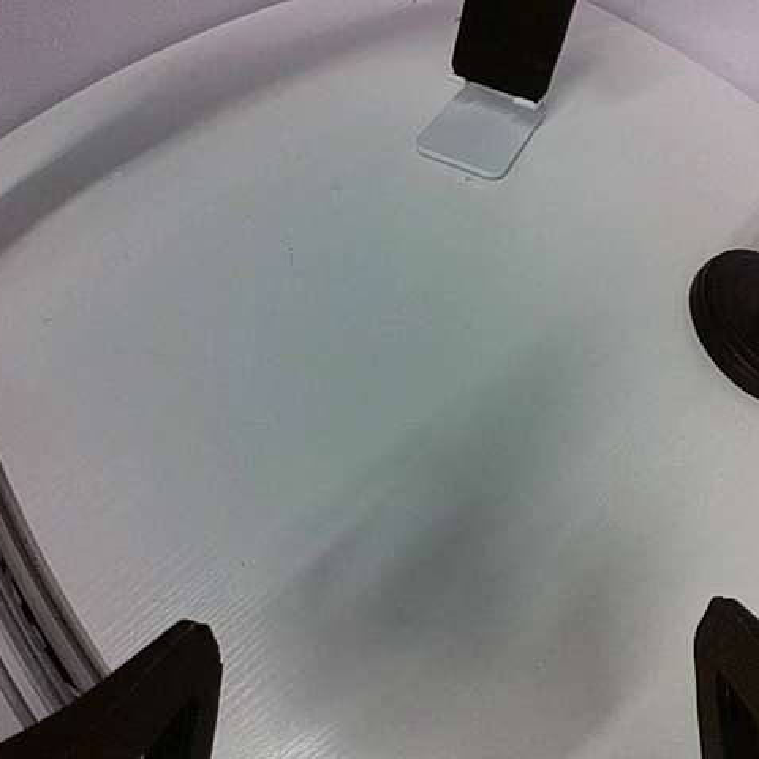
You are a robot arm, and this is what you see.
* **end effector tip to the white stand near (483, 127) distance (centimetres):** 36
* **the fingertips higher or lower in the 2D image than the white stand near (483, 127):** lower
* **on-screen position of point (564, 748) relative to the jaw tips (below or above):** below
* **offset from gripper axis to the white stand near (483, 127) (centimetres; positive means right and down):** [3, -9]
